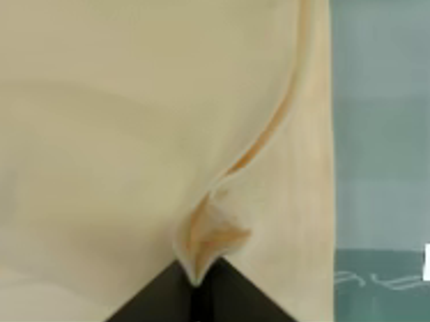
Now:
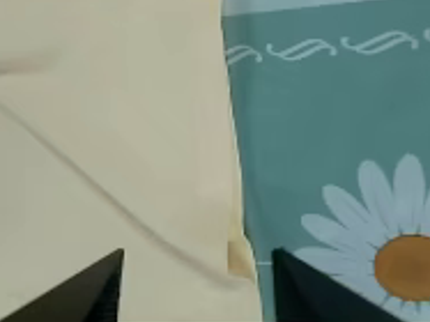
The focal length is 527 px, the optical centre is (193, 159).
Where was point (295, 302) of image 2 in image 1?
on the gripper
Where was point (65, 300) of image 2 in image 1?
on the gripper
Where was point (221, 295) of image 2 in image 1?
out of view
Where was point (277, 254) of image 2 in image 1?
on the gripper
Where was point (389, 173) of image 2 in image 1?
out of view
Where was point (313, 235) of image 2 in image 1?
out of view
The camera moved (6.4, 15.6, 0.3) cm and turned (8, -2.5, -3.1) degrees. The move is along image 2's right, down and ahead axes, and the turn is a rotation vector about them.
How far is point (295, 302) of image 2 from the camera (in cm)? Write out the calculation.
In image 1: it moves with the camera, so can't triangulate
Depth: about 16.7 cm
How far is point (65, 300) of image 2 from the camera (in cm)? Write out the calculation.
In image 1: it moves with the camera, so can't triangulate
Depth: about 14.5 cm
